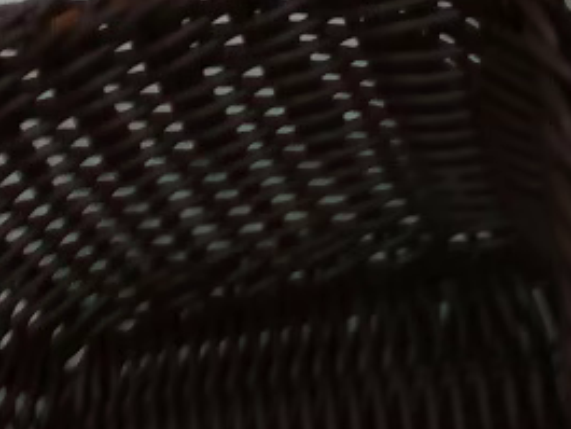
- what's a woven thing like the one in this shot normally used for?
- holding or storing items
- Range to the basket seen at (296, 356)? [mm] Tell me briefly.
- Along the camera's viewing axis, the basket seen at (296, 356) is 354 millimeters out.
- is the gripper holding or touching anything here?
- can't tell, no gripper visible
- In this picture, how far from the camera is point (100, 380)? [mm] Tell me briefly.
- Point (100, 380) is at a depth of 373 millimeters.
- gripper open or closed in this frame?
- Can't say, the gripper's fingers aren't visible in the photo.
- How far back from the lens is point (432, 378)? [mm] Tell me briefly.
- Seen from the camera, point (432, 378) lies at a depth of 338 millimeters.
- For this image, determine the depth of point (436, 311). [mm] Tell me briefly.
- The camera sees point (436, 311) at a depth of 347 millimeters.
